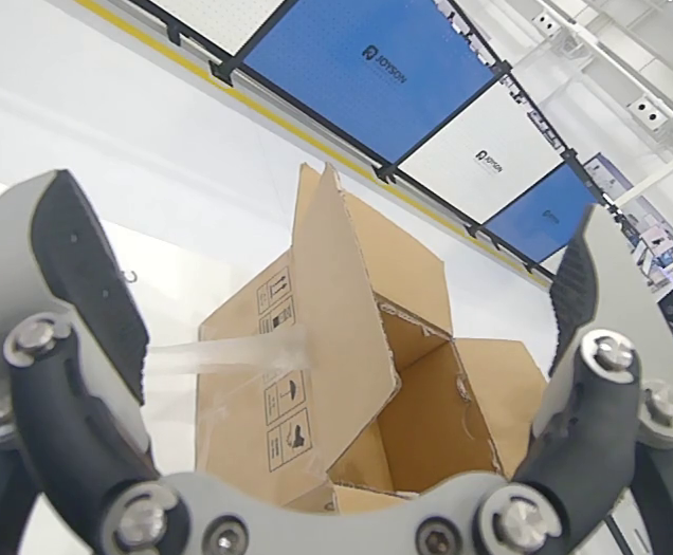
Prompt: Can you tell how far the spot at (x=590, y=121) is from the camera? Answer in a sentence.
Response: The camera is 27 ft from the spot at (x=590, y=121).

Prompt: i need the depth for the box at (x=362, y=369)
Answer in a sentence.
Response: It's roughly 1 ft from the lens.

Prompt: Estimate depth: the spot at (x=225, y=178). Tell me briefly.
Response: 7 ft from the camera.

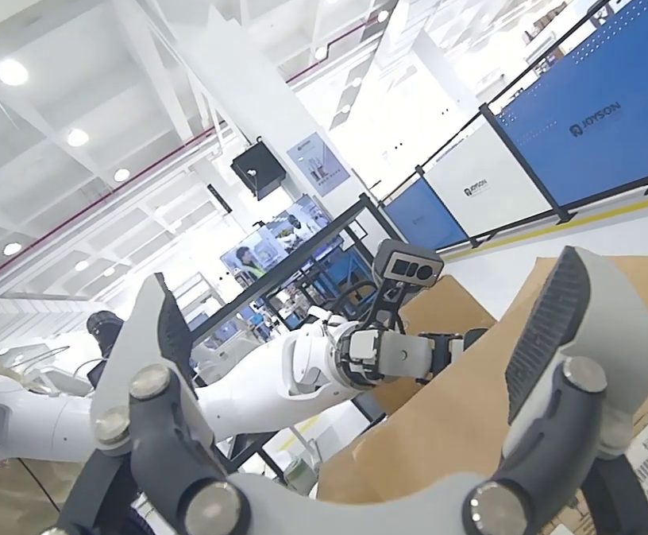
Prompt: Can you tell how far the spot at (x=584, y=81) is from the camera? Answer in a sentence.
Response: The camera is 7 ft from the spot at (x=584, y=81).

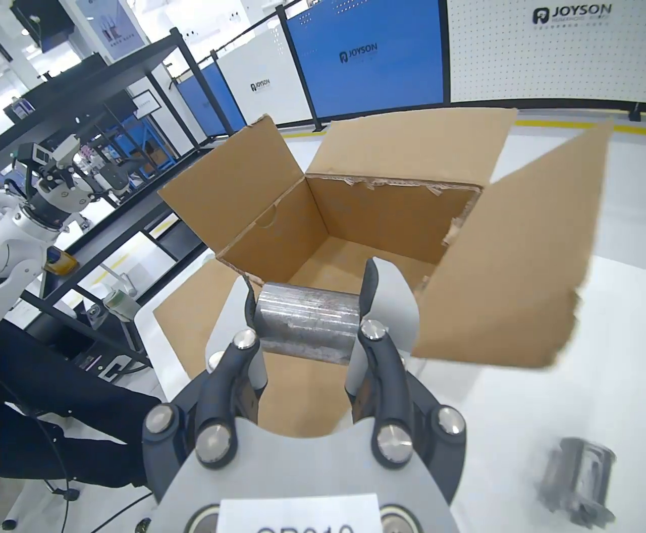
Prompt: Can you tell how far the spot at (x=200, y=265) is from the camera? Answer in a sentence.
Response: The camera is 2 ft from the spot at (x=200, y=265).

